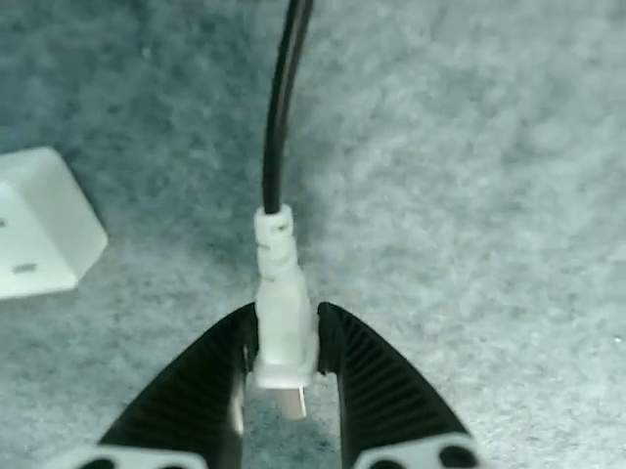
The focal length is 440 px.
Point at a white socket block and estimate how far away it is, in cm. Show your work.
Pixel: (53, 236)
Edge pixels: (53, 150), (53, 291)
Size in the image = 291 - 150 = 141 px
Real size ~ 3.2 cm
Depth = focal length * real size / size in the image = 440 * 3.2 / 141 = 10.0 cm
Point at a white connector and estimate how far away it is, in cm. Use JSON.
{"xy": [286, 366], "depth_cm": 11.1}
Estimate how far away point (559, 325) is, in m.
0.141
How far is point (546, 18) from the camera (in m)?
0.088
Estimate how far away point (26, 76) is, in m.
0.094
